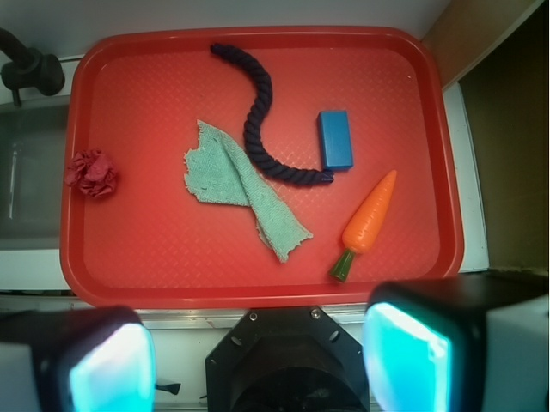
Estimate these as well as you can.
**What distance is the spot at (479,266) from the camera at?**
0.291 m

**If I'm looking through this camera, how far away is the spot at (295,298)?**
0.269 m

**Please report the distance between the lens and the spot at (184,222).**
0.290 m

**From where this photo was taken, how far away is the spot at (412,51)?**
0.302 m

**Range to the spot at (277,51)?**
0.309 m

